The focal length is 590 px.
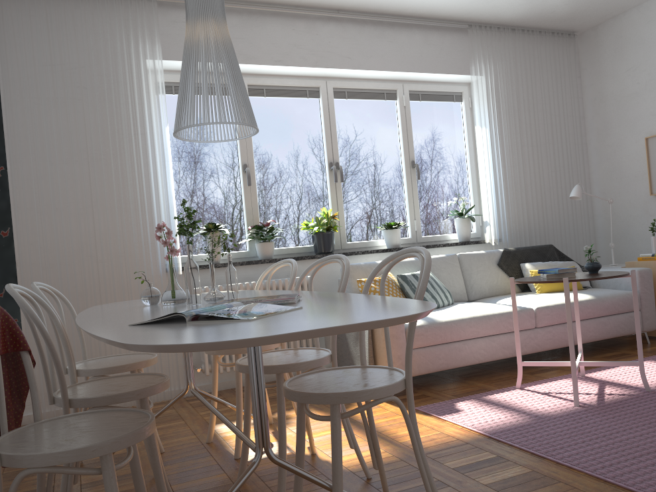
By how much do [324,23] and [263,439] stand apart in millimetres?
3948

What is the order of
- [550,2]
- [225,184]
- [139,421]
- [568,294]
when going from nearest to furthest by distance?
[139,421] → [568,294] → [225,184] → [550,2]

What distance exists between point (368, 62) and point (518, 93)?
5.08 ft

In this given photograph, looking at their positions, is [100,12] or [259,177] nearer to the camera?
[100,12]

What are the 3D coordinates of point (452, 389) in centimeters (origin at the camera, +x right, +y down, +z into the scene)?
(79, 91, 372)

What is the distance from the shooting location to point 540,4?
16.8ft

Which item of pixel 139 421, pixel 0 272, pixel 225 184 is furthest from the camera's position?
pixel 225 184

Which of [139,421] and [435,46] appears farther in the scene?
[435,46]

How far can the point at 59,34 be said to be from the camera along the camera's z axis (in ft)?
13.0

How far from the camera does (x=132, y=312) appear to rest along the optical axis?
7.07 feet

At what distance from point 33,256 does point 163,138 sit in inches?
46.7

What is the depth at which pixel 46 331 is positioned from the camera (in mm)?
1914

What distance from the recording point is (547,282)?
10.5 feet

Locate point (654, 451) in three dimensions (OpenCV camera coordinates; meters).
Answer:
(1.31, 0.83, 2.35)

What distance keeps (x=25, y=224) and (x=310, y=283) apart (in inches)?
88.5

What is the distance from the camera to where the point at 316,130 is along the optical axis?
16.5 ft

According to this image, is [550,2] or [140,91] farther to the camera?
[550,2]

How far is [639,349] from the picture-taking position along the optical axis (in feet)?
10.7

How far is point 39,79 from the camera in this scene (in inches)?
154

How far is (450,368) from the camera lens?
3.81 metres

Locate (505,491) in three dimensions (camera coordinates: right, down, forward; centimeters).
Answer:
(65, 90, 214)

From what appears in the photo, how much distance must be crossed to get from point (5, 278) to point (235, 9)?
2.56m

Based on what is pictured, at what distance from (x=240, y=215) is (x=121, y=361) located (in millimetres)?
2147
